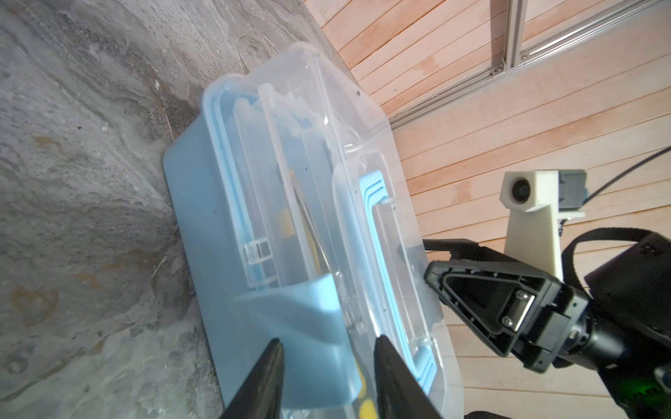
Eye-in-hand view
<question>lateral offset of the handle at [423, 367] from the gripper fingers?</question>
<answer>5.9 cm to the right</answer>
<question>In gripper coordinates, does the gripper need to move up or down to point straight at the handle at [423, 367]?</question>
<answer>down</answer>
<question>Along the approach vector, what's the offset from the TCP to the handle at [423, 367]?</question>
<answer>2.9 cm</answer>
